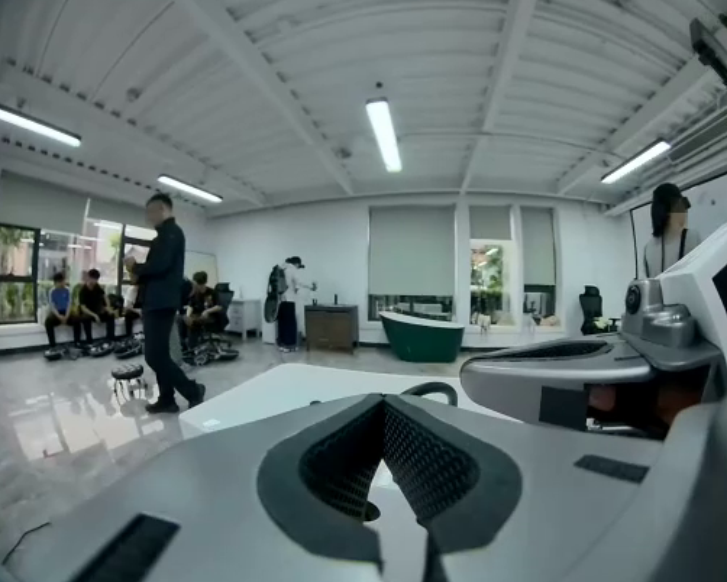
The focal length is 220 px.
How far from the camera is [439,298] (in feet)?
12.04

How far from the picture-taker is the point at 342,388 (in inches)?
42.73

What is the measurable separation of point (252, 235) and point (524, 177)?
5265mm

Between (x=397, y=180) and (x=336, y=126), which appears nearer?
(x=336, y=126)

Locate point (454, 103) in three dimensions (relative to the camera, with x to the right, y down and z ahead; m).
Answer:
(0.872, -1.880, 1.669)

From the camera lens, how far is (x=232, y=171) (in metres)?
3.04

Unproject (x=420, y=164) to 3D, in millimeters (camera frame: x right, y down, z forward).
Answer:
(831, -1894, 2918)

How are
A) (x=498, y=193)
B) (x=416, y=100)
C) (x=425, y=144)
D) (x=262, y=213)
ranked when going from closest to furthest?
(x=416, y=100) < (x=425, y=144) < (x=498, y=193) < (x=262, y=213)

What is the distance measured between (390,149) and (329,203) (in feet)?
6.90

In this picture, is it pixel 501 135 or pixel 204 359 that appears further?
pixel 204 359

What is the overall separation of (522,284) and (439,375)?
2.21 metres

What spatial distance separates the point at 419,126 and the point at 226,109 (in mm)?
2133

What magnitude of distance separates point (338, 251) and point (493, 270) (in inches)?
109.49

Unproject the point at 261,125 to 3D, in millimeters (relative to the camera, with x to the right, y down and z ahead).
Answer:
(-1214, -1916, 2077)

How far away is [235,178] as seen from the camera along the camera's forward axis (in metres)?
3.29

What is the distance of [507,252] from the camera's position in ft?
10.85

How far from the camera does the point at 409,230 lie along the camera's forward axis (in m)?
3.76

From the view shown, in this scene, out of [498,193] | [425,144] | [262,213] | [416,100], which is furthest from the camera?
[262,213]

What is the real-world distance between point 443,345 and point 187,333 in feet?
12.19

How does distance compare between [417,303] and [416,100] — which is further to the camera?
[417,303]

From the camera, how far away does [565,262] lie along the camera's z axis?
291.4cm

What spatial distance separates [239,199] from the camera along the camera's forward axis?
418.6cm

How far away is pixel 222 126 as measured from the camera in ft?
6.53
